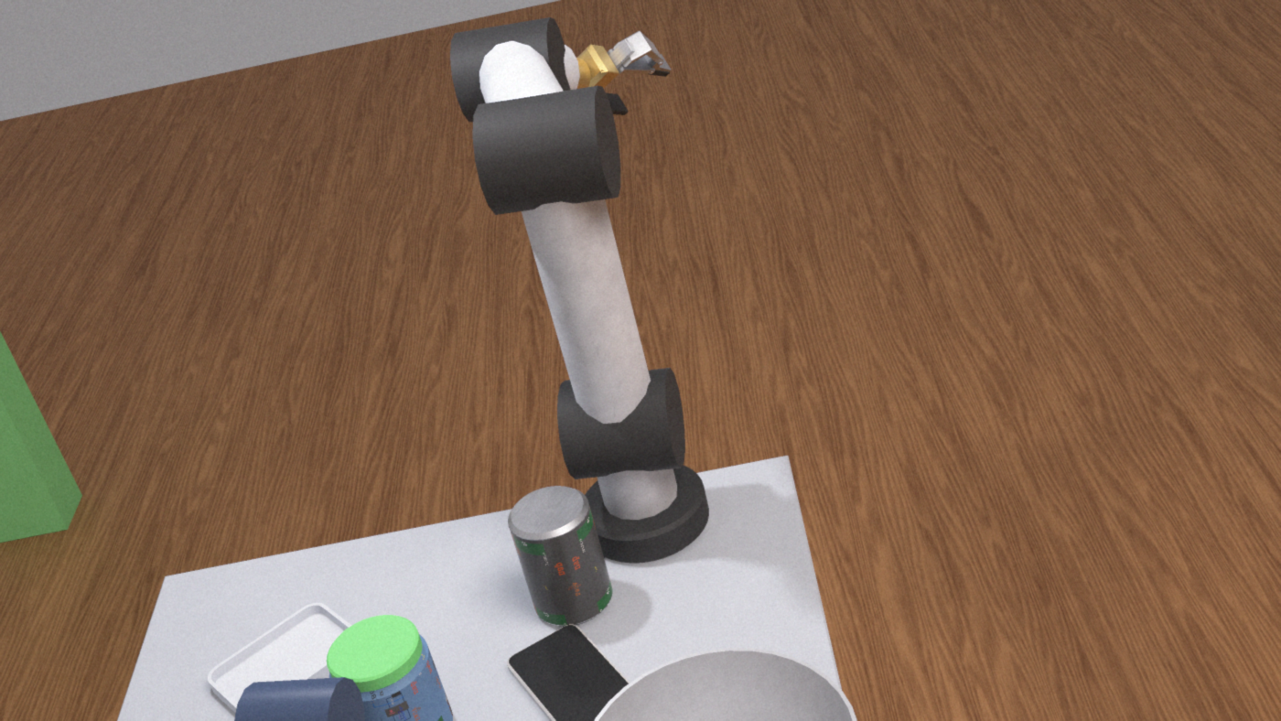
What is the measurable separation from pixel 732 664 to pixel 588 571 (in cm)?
23.6

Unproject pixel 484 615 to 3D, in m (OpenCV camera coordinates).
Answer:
(-0.145, 0.237, 1.422)

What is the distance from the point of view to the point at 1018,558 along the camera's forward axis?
2551 mm

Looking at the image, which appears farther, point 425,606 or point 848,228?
point 848,228

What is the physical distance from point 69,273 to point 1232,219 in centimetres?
307.0

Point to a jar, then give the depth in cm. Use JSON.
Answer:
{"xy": [390, 670], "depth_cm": 122.8}

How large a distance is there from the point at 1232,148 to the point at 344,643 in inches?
114.91

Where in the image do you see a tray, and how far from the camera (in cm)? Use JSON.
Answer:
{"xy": [281, 653], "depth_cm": 143.0}

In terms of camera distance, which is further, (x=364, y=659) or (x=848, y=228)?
(x=848, y=228)

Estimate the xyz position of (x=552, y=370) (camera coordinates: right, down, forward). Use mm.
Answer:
(-194, 21, 3356)

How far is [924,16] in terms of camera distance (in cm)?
463.9

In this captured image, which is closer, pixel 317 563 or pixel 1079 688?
pixel 317 563

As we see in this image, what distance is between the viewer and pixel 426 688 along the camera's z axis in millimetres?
1258

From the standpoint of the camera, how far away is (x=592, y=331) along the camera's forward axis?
1.320m

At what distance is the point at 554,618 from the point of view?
54.30 inches

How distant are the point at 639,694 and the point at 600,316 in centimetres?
33.5

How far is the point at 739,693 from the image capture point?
1.172 metres

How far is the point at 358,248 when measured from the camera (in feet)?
13.369

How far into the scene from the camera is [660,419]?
1.370 metres
